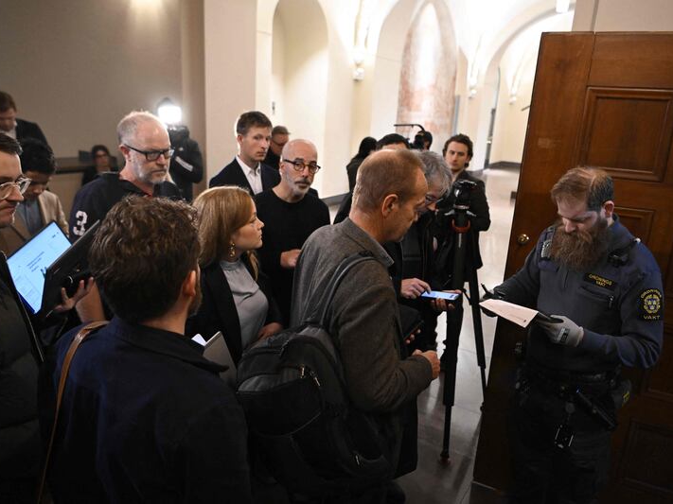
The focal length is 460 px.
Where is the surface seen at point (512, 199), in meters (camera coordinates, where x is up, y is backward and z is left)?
(1.40, -12.05, -4.65)

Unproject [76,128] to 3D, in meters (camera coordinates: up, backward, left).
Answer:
(1.58, -5.95, 3.31)

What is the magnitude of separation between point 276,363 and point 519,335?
1.54 meters

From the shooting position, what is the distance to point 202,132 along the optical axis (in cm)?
481

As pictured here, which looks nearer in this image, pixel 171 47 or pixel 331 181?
pixel 171 47

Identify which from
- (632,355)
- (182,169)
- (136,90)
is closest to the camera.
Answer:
(632,355)

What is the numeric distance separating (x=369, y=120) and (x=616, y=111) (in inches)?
320

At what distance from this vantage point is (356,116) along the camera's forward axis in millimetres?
9851

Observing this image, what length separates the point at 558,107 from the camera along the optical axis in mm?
2078

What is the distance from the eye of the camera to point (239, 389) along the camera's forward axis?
131cm

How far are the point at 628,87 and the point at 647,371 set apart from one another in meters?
1.32

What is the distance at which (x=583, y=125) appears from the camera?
2061 mm

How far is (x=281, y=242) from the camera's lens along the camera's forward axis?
261cm

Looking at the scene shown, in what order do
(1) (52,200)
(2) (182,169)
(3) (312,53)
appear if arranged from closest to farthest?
(1) (52,200) < (2) (182,169) < (3) (312,53)

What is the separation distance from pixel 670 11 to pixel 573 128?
949 millimetres

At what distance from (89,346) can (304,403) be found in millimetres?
537

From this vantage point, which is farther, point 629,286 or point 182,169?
point 182,169

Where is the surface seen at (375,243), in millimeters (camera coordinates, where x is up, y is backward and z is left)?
(27, -1445, -122)

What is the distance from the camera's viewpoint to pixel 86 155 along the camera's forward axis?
590 centimetres

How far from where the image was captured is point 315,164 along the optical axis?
107 inches

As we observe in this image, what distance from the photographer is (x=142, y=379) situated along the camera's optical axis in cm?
94

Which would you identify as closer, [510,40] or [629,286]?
[629,286]

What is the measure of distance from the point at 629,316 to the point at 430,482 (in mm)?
1449
